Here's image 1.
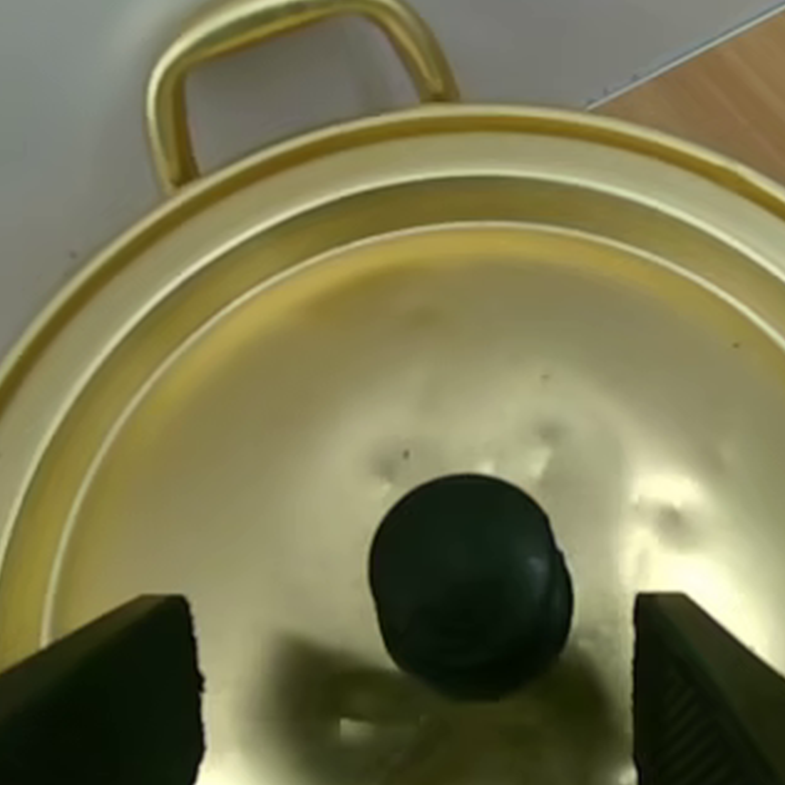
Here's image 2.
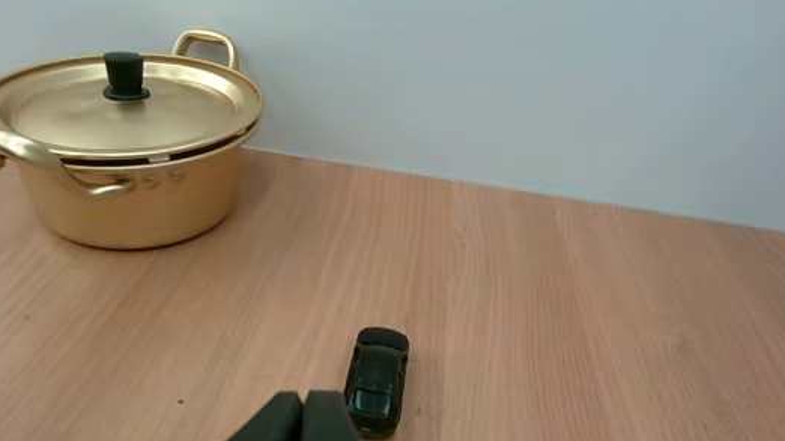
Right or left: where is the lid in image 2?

Left.

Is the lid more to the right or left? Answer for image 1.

Right.

